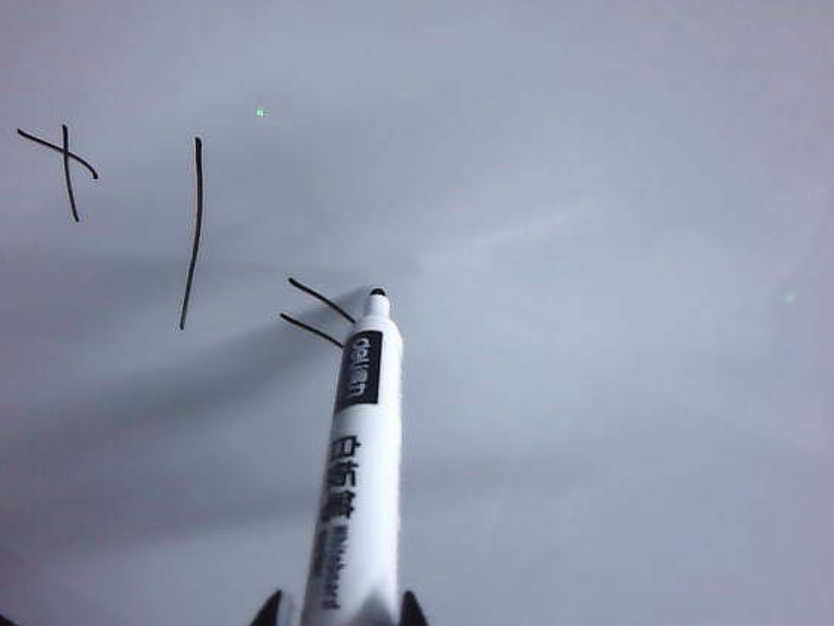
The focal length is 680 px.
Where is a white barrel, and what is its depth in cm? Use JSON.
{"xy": [348, 616], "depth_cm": 9.7}
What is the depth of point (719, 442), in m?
0.181
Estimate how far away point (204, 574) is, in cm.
31.2
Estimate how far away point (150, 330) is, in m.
0.248
